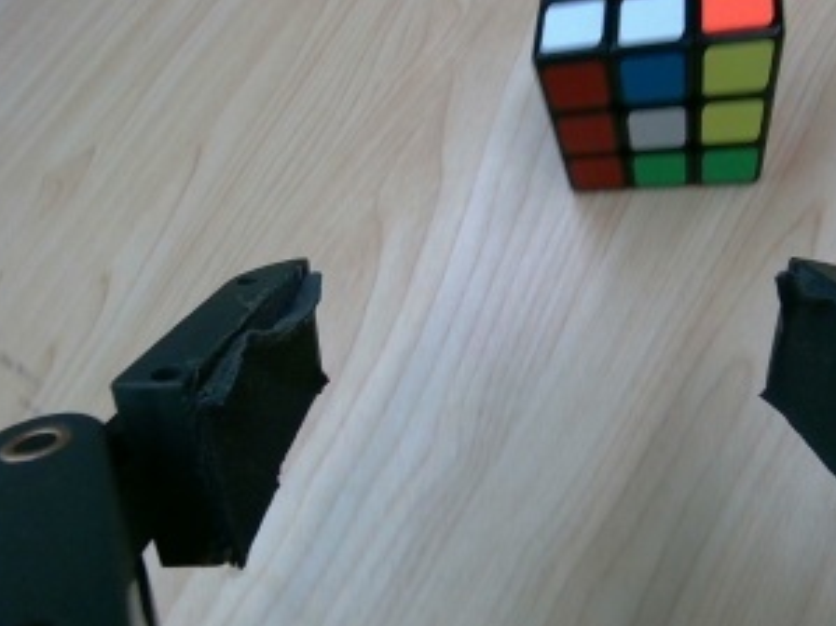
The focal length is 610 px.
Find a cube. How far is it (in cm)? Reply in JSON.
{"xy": [658, 85], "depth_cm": 14.8}
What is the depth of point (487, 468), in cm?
16.5
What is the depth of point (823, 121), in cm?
17.8
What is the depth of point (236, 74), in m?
0.265
